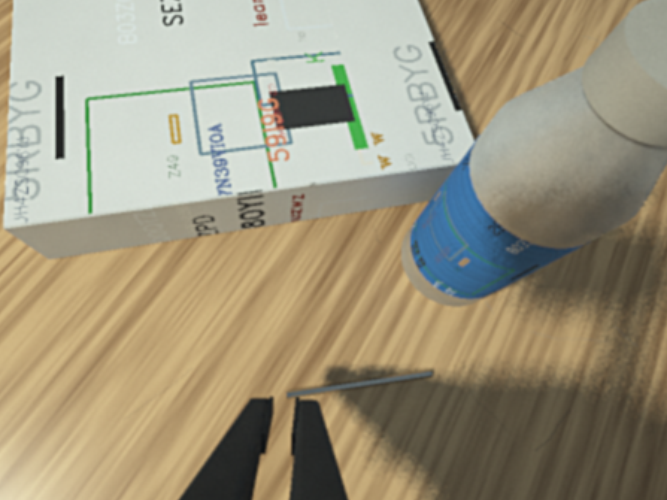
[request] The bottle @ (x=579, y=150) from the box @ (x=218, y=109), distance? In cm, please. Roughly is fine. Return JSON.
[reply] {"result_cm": 14}
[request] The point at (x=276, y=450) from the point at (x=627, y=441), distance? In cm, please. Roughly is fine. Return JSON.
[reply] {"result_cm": 15}
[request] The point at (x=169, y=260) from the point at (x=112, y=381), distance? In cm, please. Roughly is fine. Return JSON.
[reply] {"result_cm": 6}
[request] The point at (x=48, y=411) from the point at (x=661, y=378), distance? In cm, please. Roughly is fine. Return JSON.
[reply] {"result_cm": 27}
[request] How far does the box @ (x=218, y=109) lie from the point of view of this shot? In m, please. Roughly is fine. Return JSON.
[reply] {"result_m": 0.18}
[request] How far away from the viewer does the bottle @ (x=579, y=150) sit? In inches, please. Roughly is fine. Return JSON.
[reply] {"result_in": 4}
